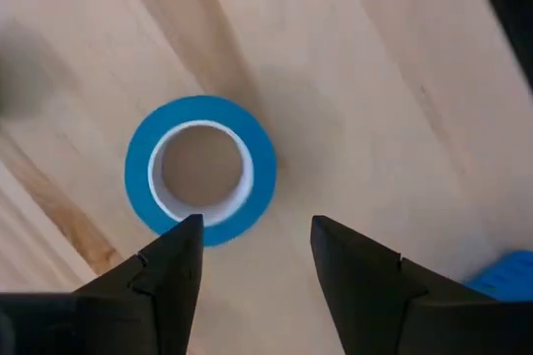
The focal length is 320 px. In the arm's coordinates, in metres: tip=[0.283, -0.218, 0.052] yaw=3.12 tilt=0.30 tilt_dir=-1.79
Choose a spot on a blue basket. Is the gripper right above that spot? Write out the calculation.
Blue basket: at (509, 281)
Where the gripper would land: (250, 222)
Gap right in the image ≈ 0.129 m
Gap up in the image ≈ -0.032 m
Image right, in the arm's axes = (cos(yaw), sin(yaw)) = (cos(3.12), sin(3.12)) = (-1.000, 0.022)
Image up, in the arm's axes = (-sin(yaw), cos(yaw)) = (-0.022, -1.000)
Move = gap right · image right + gap up · image up = 0.129 · (-1.000, 0.022) + (-0.032) · (-0.022, -1.000) = (-0.128, 0.035) m
New position = tip + move = (0.283, -0.218) + (-0.128, 0.035) = (0.155, -0.183) m
Distance to move = √((-0.128)² + 0.035²) = 0.133 m
Lined up (within 0.02 m)? 0.133 ≥ 0.02, so no
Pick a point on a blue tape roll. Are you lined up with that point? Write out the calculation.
Blue tape roll: at (233, 215)
Where the gripper would land: (250, 222)
Gap right in the image ≈ -0.007 m
Gap up in the image ≈ 0.003 m
Image right, in the arm's axes = (cos(yaw), sin(yaw)) = (cos(3.12), sin(3.12)) = (-1.000, 0.022)
Image up, in the arm's axes = (-sin(yaw), cos(yaw)) = (-0.022, -1.000)
Move = gap right · image right + gap up · image up = -0.007 · (-1.000, 0.022) + 0.003 · (-0.022, -1.000) = (0.007, -0.003) m
New position = tip + move = (0.283, -0.218) + (0.007, -0.003) = (0.290, -0.221) m
Distance to move = √(0.007² + (-0.003)²) = 0.008 m
Lined up (within 0.02 m)? 0.008 < 0.02, so yes
